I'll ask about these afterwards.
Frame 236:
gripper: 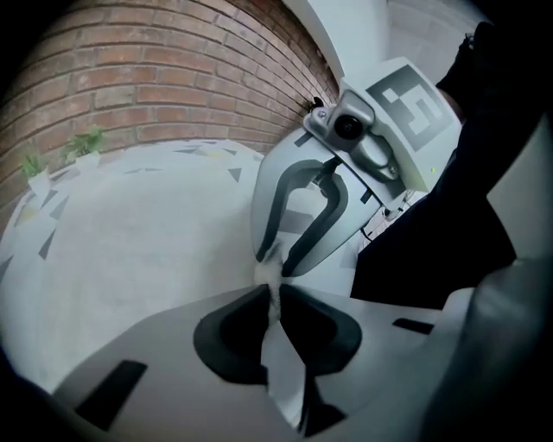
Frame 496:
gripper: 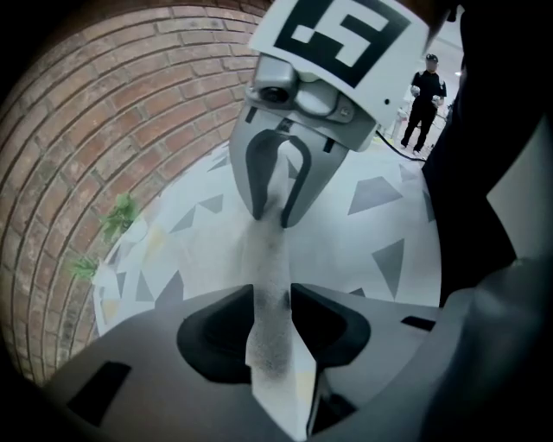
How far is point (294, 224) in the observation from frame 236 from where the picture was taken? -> About 213 millimetres from the camera.
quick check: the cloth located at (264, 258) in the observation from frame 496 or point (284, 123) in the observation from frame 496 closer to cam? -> Point (284, 123) in the observation from frame 496, it seems.
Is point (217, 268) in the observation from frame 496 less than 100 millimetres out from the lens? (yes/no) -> No.
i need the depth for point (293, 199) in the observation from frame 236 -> It's roughly 278 millimetres from the lens.
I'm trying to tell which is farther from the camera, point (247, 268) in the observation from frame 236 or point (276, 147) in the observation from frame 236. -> Probably point (247, 268) in the observation from frame 236.
